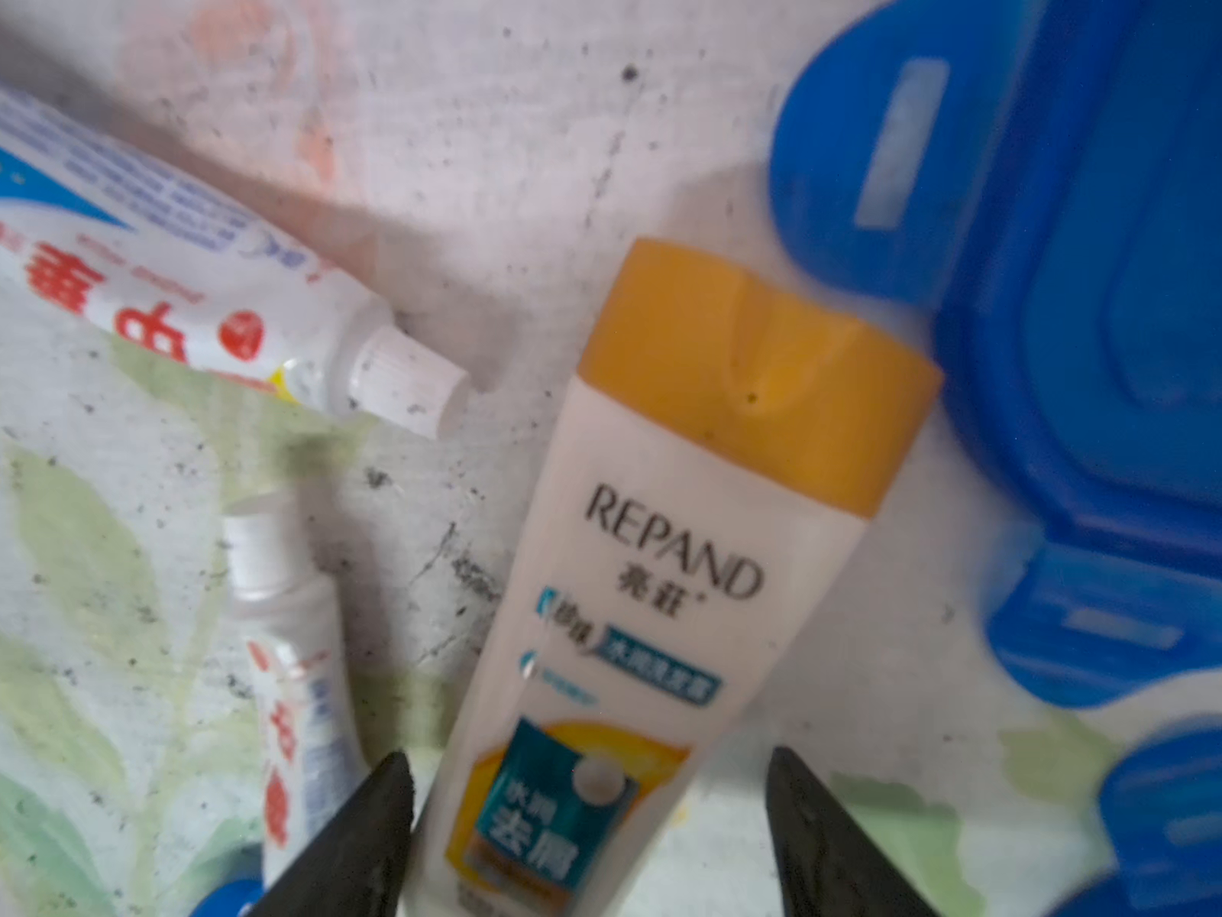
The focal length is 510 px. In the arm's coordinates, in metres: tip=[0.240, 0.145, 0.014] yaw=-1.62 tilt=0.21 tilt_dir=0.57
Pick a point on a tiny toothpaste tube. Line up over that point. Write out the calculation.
Tiny toothpaste tube: at (139, 250)
Going straight down, the gripper lands at: (589, 772)
Offset right in the picture ≈ -0.061 m
Offset up in the picture ≈ 0.084 m
Picture right, in the arm's axes = (cos(yaw), sin(yaw)) = (cos(-1.62), sin(-1.62)) = (-0.049, -0.999)
Picture up, in the arm's axes = (-sin(yaw), cos(yaw)) = (0.999, -0.049)
Move = offset right × picture right + offset up × picture up = -0.061 × (-0.049, -0.999) + 0.084 × (0.999, -0.049) = (0.087, 0.057) m
Goal = tip + move = (0.240, 0.145) + (0.087, 0.057) = (0.327, 0.202) m
Distance to move = √(0.087² + 0.057²) = 0.104 m
Lined up before moving (within 0.02 m)? 0.104 ≥ 0.02, so no
